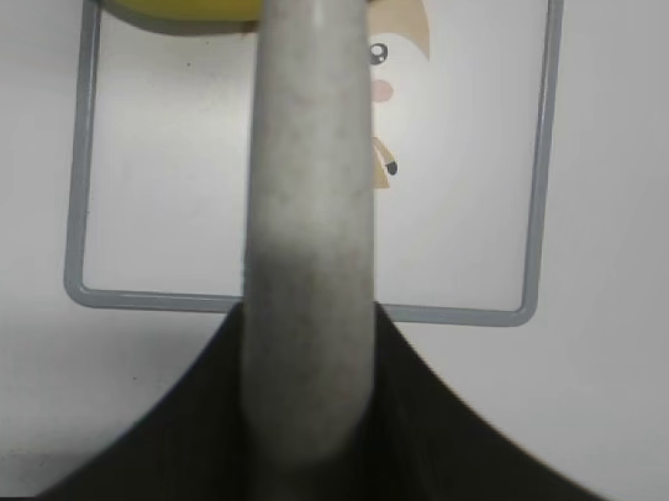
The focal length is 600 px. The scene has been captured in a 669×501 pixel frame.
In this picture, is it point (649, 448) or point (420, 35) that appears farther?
point (649, 448)

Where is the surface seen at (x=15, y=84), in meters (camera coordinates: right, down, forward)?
(-0.139, -0.072, 0.259)

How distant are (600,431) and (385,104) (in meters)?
0.193

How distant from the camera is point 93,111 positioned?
0.263 m

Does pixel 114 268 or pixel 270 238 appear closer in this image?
pixel 270 238

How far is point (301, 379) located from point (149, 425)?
2.1 cm

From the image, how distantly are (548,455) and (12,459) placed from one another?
0.252 m

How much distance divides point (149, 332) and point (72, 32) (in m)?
0.138

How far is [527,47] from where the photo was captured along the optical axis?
0.285 metres

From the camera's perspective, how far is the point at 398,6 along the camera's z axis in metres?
0.274

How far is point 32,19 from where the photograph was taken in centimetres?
25.7

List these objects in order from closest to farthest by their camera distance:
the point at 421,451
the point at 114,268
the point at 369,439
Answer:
1. the point at 421,451
2. the point at 369,439
3. the point at 114,268

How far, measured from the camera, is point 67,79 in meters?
0.262

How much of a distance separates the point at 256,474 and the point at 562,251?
0.244 metres

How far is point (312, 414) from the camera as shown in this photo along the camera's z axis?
3.45 inches

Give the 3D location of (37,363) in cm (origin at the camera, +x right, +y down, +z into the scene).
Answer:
(-13.3, 5.0, 27.0)

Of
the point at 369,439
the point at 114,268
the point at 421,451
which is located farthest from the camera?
the point at 114,268

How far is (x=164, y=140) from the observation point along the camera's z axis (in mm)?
267

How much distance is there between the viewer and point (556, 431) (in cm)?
30.8

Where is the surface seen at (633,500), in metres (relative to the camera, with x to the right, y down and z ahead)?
(0.150, 0.125, 0.317)

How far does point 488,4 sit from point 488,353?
0.542 feet

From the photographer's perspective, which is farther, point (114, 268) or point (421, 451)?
point (114, 268)

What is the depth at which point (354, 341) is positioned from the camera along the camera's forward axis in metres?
0.090
